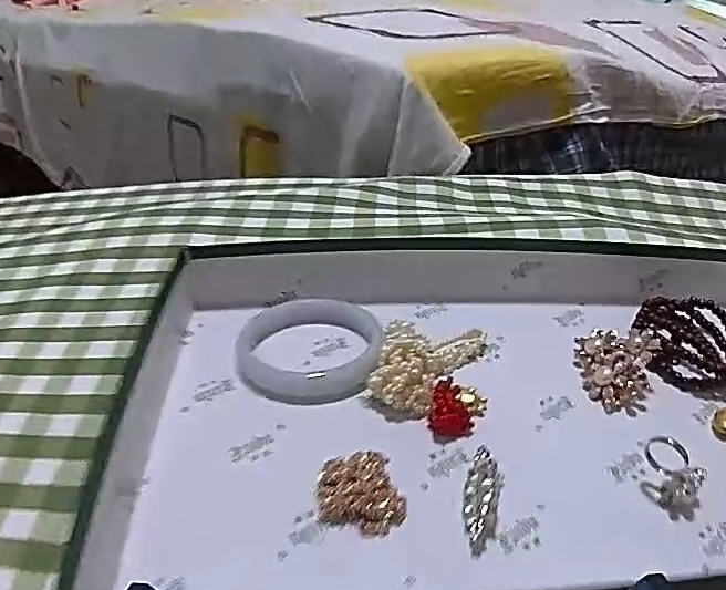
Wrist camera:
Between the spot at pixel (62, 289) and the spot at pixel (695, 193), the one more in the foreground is the spot at pixel (62, 289).
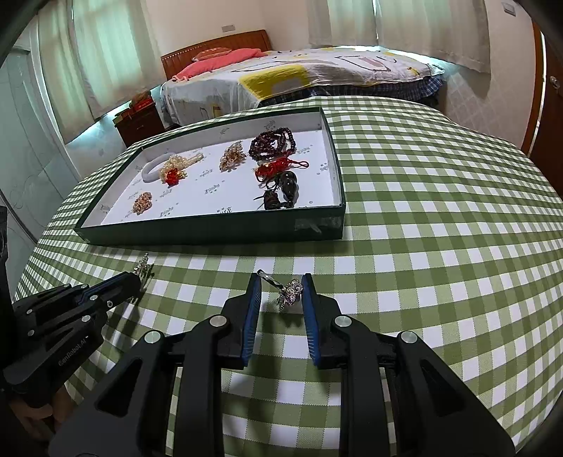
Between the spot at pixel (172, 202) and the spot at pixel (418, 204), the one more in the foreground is the spot at pixel (418, 204).
